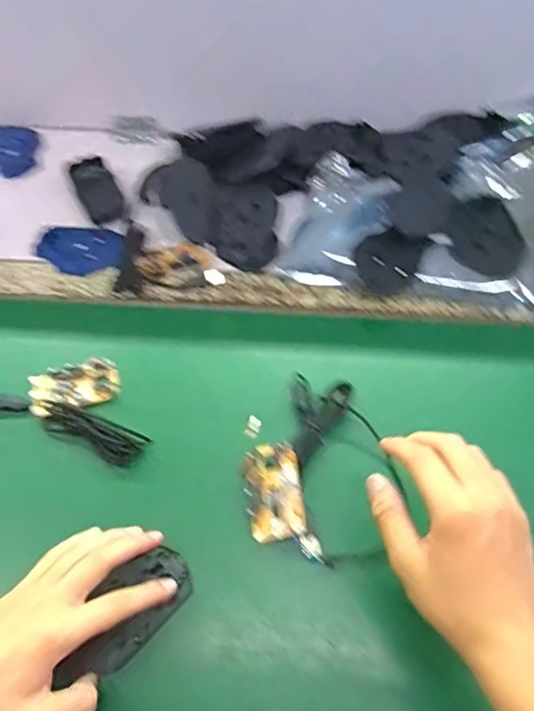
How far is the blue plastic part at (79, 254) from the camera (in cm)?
61.6
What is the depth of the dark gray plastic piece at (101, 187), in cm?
65.8
